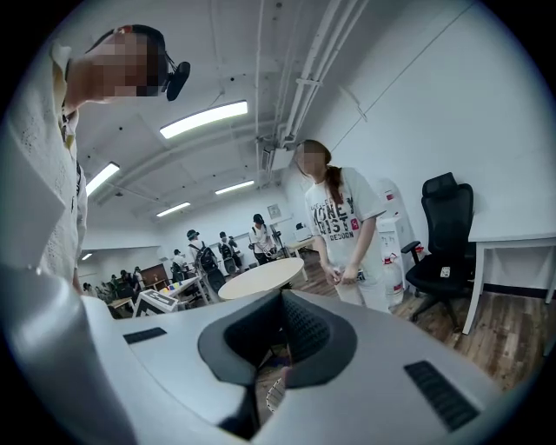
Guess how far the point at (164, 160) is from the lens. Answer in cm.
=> Roughly 259.5 centimetres from the viewpoint.
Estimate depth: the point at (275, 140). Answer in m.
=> The depth is 3.341 metres.
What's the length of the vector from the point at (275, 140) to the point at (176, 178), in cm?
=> approx 354.4 centimetres
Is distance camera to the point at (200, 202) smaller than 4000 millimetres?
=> no
